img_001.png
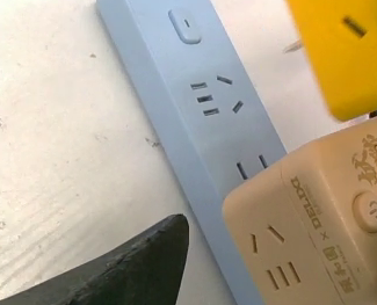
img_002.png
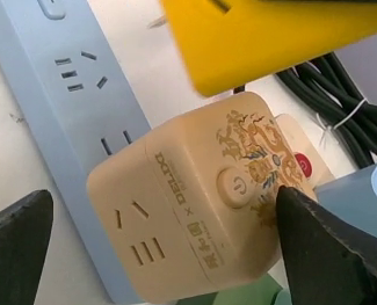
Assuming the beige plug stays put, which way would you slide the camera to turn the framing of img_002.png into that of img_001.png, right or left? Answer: Left.
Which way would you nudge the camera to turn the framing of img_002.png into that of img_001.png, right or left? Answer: Left.
